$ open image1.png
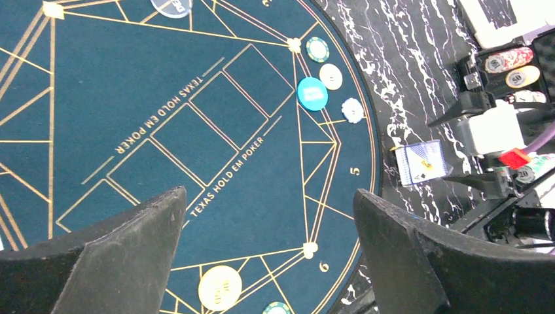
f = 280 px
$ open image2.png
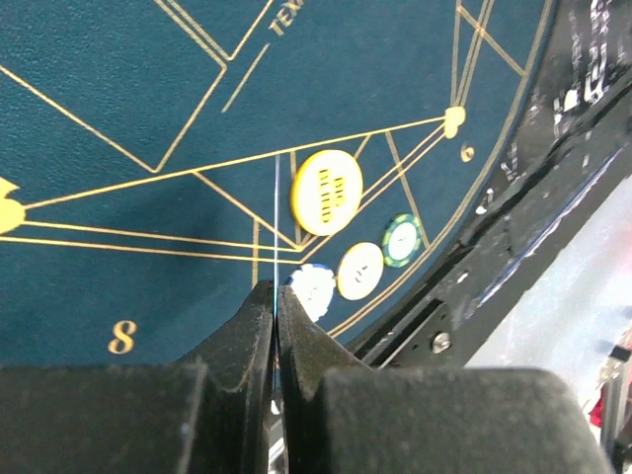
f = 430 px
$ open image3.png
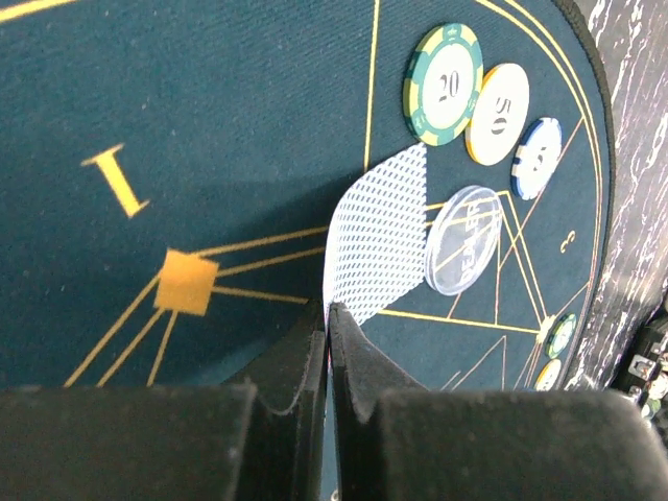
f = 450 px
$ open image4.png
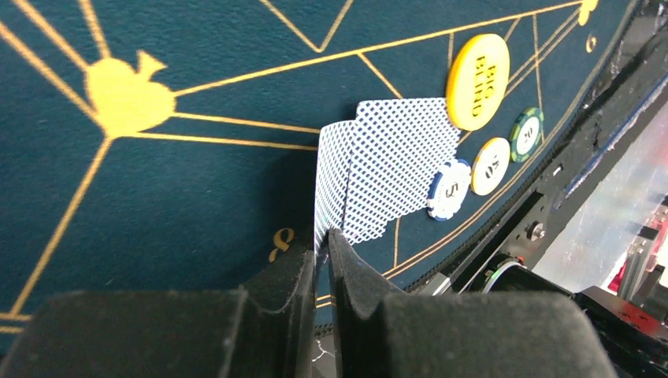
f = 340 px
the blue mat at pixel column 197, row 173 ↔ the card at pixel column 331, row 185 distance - 5 cm
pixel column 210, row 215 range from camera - 12 cm
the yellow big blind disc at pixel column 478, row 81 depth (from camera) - 18 cm
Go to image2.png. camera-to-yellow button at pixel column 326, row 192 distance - 25 cm
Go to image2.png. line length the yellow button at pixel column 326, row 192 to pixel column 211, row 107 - 8 cm
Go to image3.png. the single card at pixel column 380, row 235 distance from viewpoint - 16 cm
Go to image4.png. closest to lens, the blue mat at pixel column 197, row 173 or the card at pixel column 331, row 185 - The blue mat
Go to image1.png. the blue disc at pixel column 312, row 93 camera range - 41 cm
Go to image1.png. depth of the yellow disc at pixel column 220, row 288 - 33 cm
